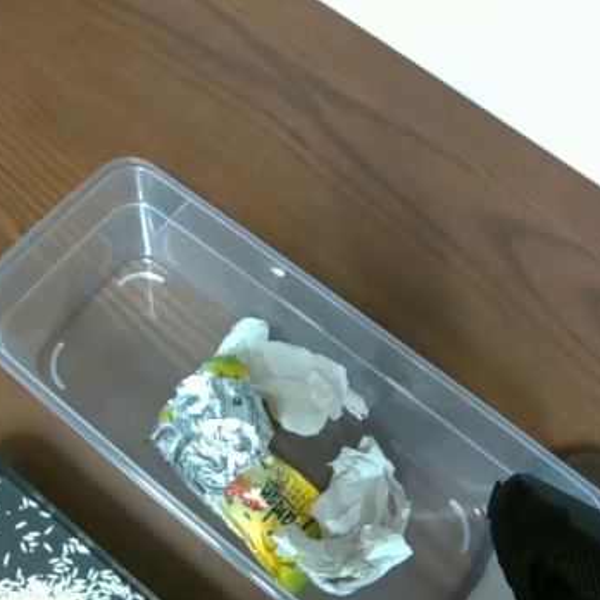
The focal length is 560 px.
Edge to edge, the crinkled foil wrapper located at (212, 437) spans 6.4 centimetres.
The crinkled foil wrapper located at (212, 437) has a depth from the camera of 31.6 centimetres.
